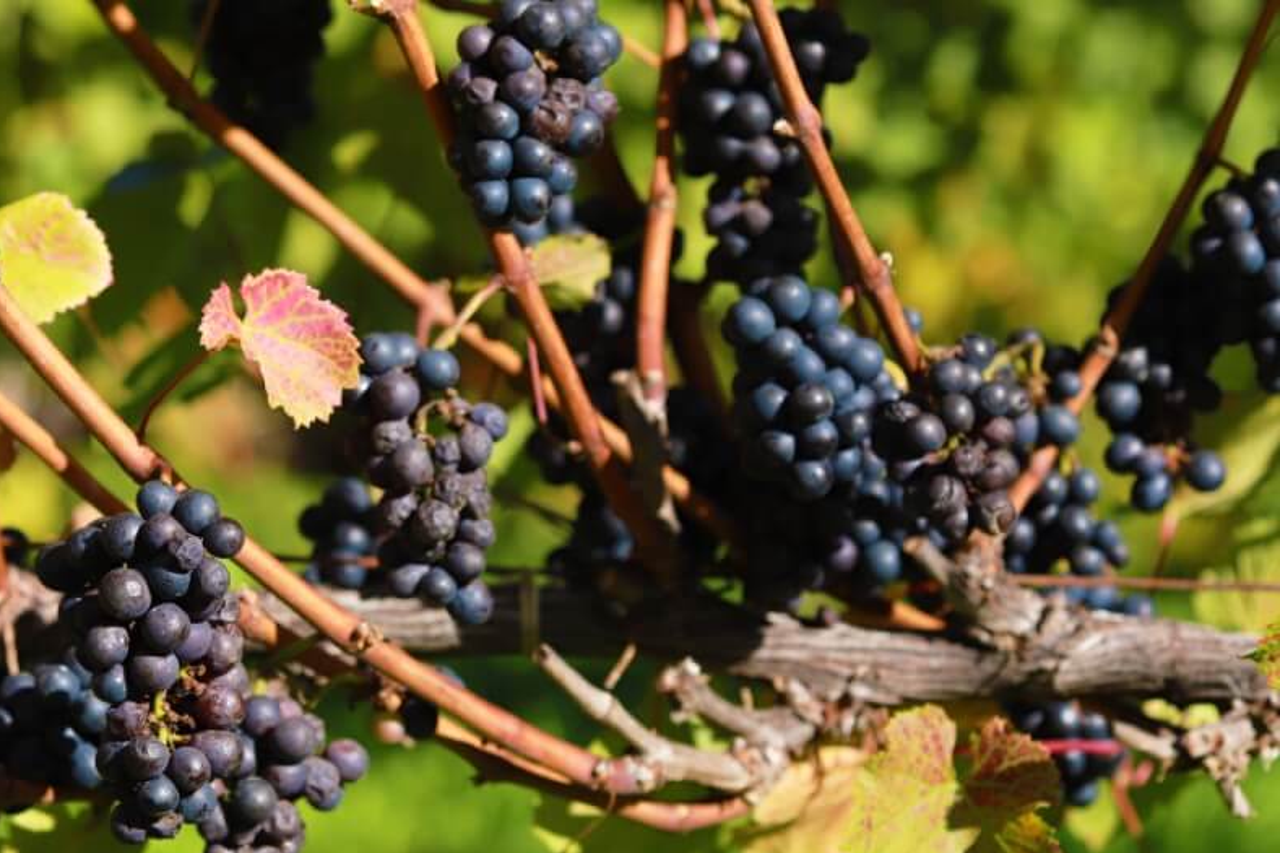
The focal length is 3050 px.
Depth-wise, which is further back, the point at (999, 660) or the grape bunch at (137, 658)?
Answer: The point at (999, 660)
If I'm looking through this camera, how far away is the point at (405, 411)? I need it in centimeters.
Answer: Approximately 88.1 cm
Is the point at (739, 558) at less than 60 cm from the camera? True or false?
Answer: False
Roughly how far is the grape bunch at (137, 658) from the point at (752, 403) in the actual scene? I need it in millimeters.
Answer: Approximately 225 mm
